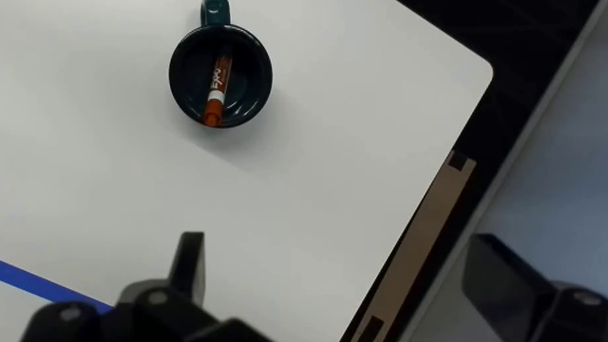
For the handle versus the mug in the camera frame, the vertical direction is up.
As the camera sees it, getting the mug at pixel 182,75 to the red marker at pixel 218,85 takes a move of 37mm right, 11mm down and 3mm back.
